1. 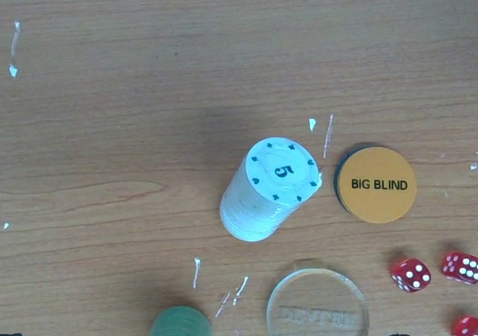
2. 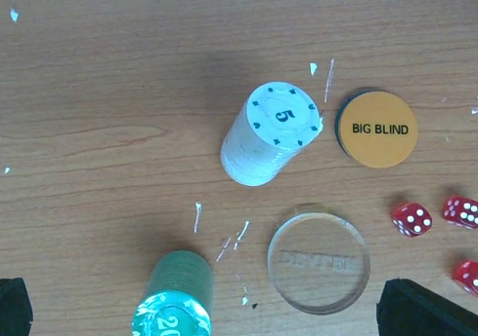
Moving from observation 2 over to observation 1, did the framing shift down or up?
up

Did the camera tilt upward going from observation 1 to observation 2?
no

